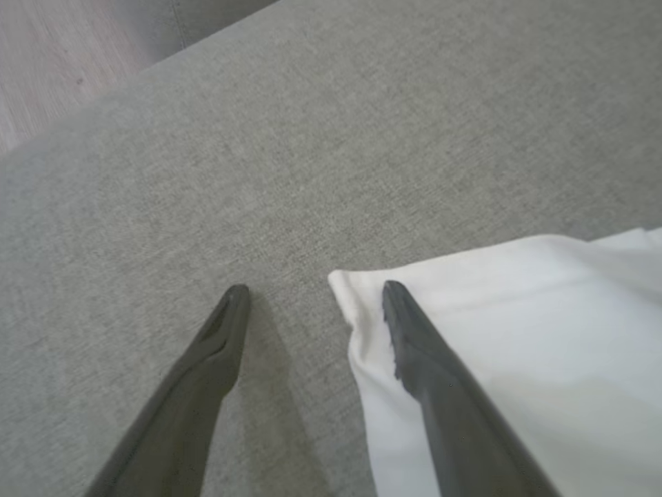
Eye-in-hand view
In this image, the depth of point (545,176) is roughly 4.3 inches.
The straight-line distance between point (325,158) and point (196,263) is 2.2 inches.
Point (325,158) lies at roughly 4.6 inches from the camera.
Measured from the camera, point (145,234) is 4.4 inches away.
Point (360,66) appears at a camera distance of 5.0 inches.
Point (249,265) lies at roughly 4.2 inches from the camera.
